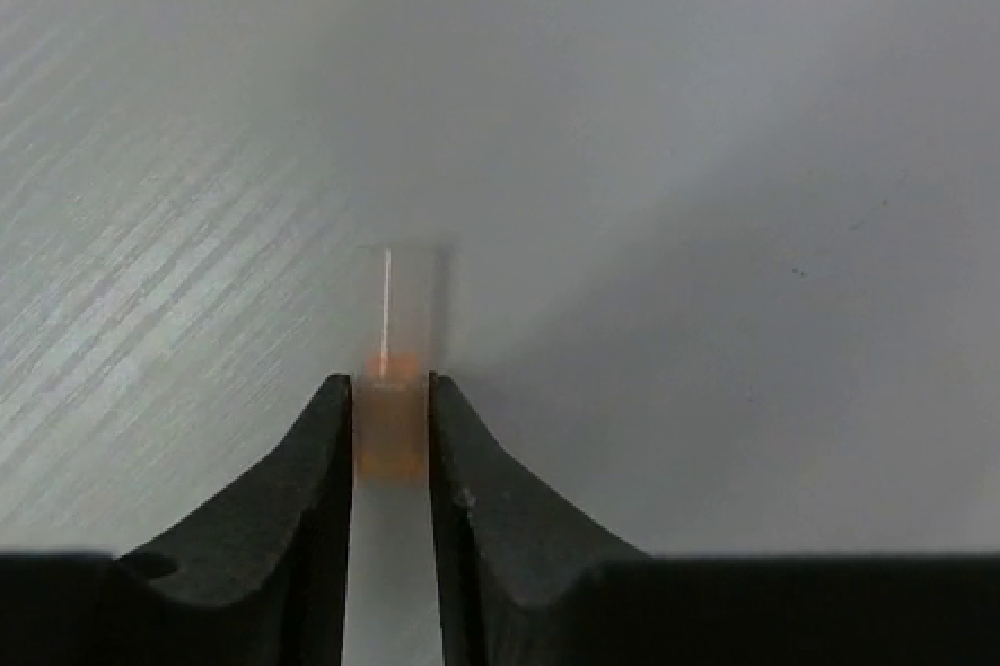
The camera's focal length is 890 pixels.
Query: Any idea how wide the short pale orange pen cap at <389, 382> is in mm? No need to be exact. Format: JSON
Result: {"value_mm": 12}
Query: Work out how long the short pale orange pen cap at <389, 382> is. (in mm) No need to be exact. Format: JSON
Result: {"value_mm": 40}
